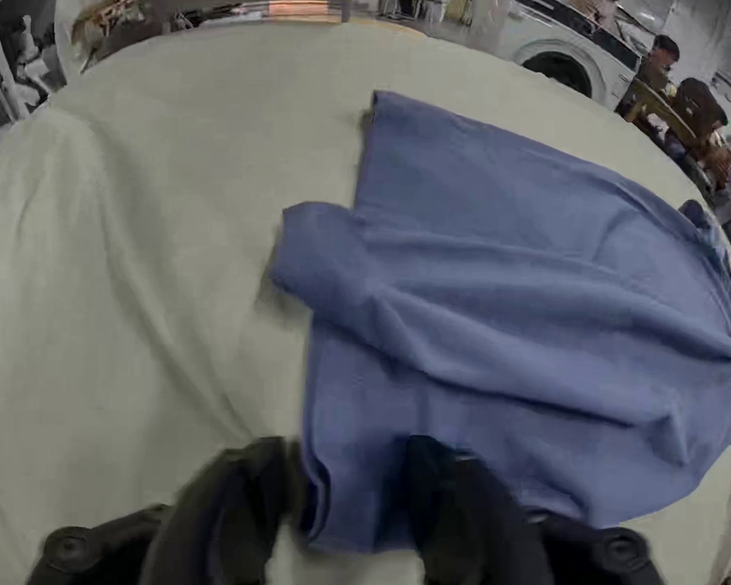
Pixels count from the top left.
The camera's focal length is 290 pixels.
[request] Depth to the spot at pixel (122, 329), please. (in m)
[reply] I'd estimate 0.104 metres.
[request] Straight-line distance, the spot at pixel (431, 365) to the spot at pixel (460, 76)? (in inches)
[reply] I'd say 15.9 inches.
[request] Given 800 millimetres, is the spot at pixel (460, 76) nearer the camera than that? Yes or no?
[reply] Yes
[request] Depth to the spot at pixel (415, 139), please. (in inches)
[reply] 9.0 inches, roughly.
